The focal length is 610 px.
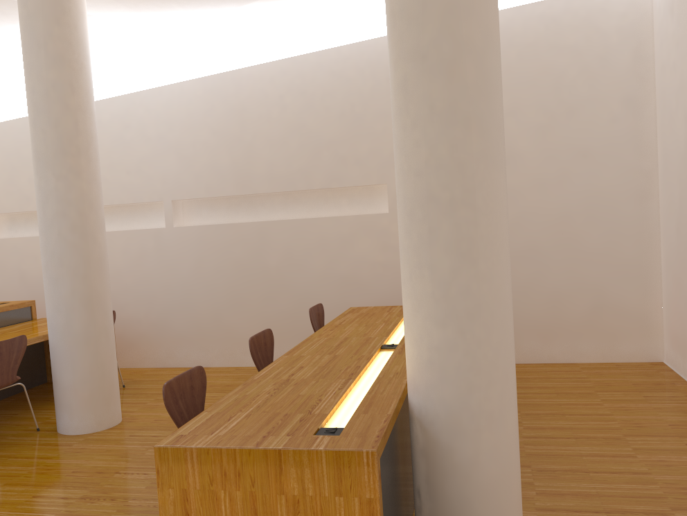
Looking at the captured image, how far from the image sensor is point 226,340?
5.94m

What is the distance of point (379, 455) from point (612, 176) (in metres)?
4.01

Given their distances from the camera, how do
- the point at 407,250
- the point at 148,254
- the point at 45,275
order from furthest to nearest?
the point at 148,254 → the point at 45,275 → the point at 407,250

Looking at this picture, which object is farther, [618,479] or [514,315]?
[514,315]

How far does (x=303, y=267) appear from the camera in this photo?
18.7 feet

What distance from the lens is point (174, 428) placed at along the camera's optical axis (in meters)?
4.16

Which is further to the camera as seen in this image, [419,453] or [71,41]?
[71,41]

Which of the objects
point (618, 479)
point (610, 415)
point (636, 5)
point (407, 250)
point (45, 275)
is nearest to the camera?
point (407, 250)

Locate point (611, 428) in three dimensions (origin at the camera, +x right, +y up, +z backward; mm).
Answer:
(1592, -1011, -3643)

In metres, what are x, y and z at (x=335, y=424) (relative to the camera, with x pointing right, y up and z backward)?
(-0.03, -0.60, -2.23)

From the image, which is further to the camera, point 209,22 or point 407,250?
point 209,22

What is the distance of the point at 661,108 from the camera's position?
4.84m

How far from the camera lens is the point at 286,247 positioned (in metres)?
5.74

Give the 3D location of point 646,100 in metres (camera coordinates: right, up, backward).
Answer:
(2.46, 1.27, -4.98)

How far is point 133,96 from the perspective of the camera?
5975 millimetres

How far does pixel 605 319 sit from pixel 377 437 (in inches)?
150

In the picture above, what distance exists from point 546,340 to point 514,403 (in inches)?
123

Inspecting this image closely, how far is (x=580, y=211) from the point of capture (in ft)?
16.9

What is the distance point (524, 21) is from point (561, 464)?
12.0 ft

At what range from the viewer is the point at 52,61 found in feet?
13.2

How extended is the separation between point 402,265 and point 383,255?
3.15 m

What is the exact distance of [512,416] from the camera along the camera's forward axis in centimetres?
233

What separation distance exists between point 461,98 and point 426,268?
0.62 metres
